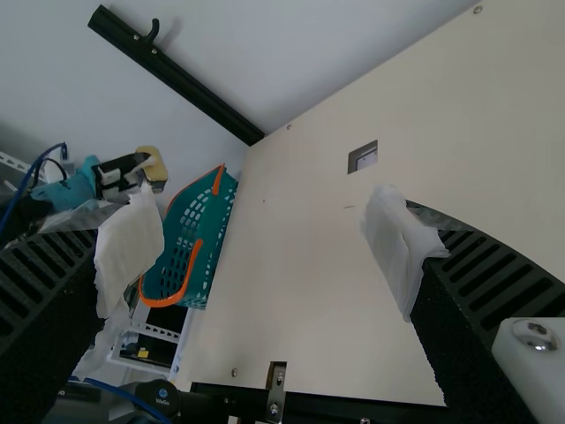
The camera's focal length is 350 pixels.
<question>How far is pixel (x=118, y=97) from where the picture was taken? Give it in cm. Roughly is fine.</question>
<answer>95 cm.</answer>
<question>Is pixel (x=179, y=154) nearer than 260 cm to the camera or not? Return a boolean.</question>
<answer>True</answer>
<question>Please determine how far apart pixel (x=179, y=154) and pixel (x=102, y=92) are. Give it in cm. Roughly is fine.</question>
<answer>28 cm.</answer>
